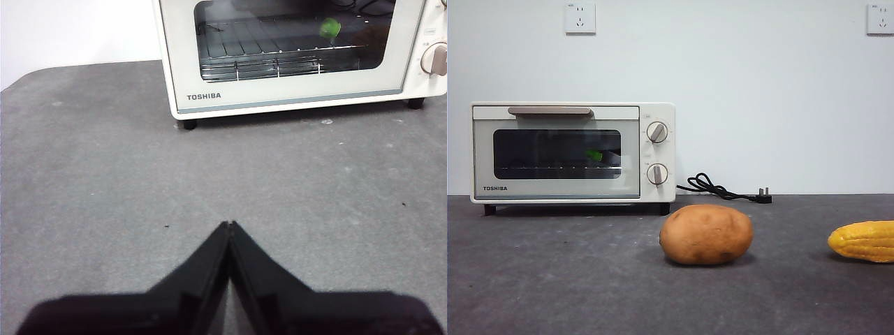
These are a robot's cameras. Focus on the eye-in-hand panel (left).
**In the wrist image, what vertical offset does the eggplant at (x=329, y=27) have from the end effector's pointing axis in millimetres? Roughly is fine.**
up: 94 millimeters

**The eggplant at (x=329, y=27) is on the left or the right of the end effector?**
right

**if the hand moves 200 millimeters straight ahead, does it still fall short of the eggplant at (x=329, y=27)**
yes

